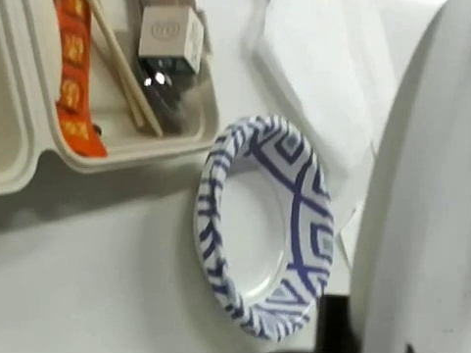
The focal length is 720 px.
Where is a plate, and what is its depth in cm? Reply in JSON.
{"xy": [265, 205], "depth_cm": 53.5}
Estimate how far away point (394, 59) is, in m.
0.74
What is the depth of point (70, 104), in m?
0.39
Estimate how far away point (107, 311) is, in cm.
42.0
